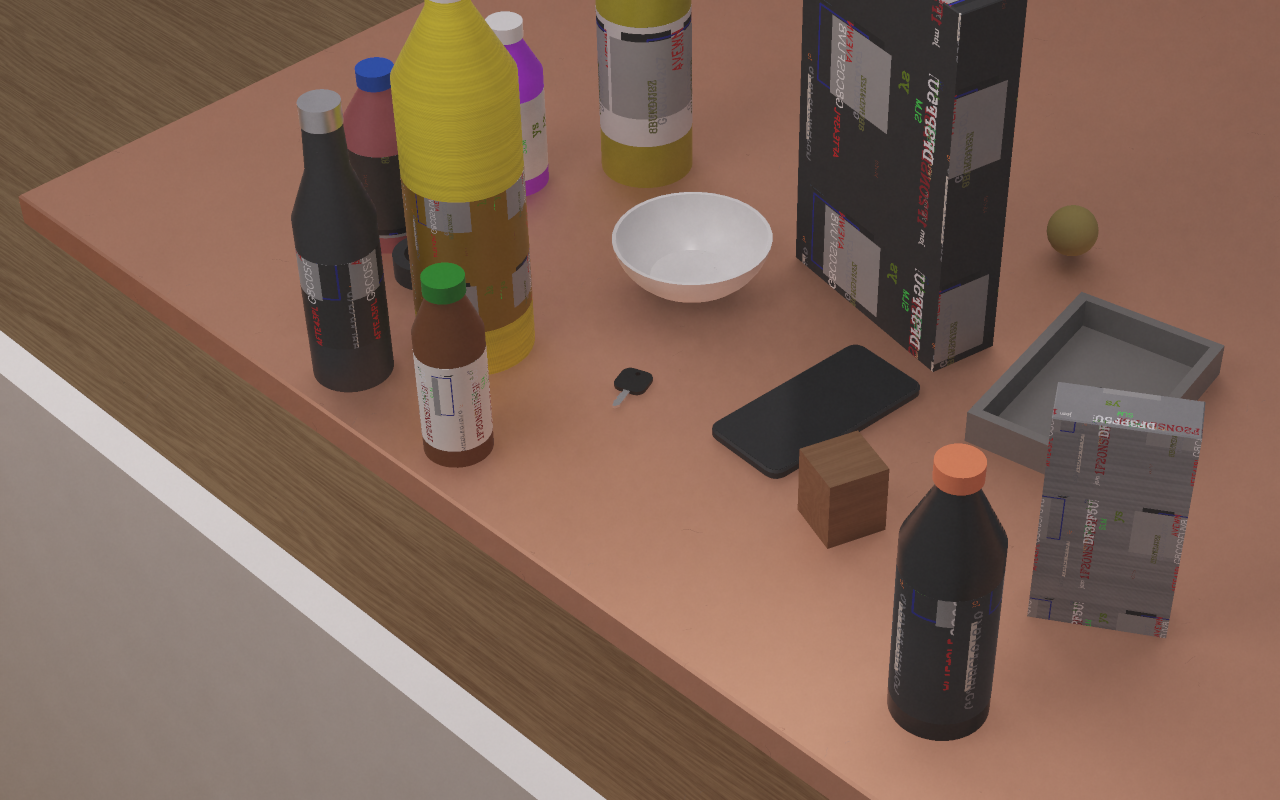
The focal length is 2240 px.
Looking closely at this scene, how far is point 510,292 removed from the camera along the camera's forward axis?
5.311 feet

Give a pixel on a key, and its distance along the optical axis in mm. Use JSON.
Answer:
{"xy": [631, 384], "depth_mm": 1636}

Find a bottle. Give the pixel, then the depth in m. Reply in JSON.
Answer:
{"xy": [339, 256], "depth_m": 1.564}

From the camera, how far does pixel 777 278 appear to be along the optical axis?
5.703 ft

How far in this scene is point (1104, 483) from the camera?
1.362 meters

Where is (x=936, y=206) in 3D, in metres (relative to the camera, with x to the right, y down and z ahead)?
(0.207, -0.135, 1.560)

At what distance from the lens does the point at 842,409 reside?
5.253 feet

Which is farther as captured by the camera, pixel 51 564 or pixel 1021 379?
pixel 1021 379

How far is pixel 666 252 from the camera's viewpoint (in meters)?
1.759

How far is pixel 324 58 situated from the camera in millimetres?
2010

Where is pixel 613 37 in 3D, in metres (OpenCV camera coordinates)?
(-0.021, -0.285, 1.758)

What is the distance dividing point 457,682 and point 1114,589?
1.229 meters

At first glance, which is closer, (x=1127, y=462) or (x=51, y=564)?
(x=51, y=564)

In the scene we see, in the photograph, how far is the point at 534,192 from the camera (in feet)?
6.022

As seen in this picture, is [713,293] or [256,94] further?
[256,94]

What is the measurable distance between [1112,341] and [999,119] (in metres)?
0.225

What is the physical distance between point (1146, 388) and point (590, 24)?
68.1 centimetres

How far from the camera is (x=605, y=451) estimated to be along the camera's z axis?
62.35 inches

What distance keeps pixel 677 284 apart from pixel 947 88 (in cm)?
27.6
